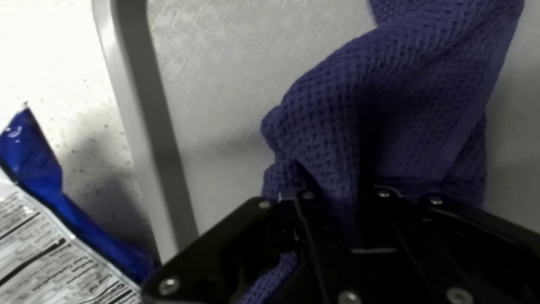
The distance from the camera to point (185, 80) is 169 mm.
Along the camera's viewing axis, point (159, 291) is 80 mm out.
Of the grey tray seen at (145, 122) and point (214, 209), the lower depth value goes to the grey tray seen at (145, 122).
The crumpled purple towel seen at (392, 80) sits 144 mm from the camera.
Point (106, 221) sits 189 mm from the camera.
